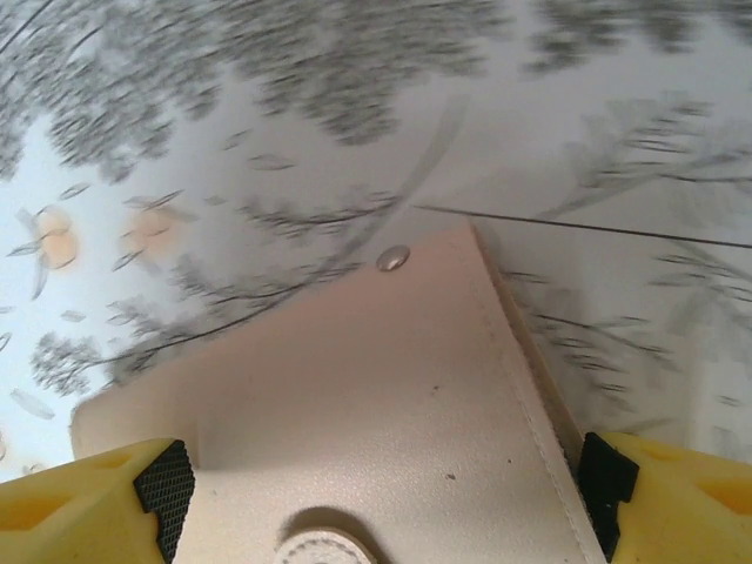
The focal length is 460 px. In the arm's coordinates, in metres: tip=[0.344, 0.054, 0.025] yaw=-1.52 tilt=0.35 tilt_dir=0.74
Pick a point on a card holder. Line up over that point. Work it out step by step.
Card holder: at (354, 401)
Going straight down, the gripper lands at: (385, 456)
Error right in the picture ≈ -0.006 m
Error up in the picture ≈ 0.011 m
Picture right, in the arm's axes = (cos(yaw), sin(yaw)) = (cos(-1.52), sin(-1.52)) = (0.051, -0.999)
Picture up, in the arm's axes = (-sin(yaw), cos(yaw)) = (0.999, 0.051)
Move = error right × picture right + error up × picture up = -0.006 × (0.051, -0.999) + 0.011 × (0.999, 0.051) = (0.011, 0.007) m
Target = tip + move = (0.344, 0.054) + (0.011, 0.007) = (0.355, 0.061) m
Length of the move = √(0.011² + 0.007²) = 0.013 m
Lined up already (within 0.02 m)? 0.013 < 0.02, so yes
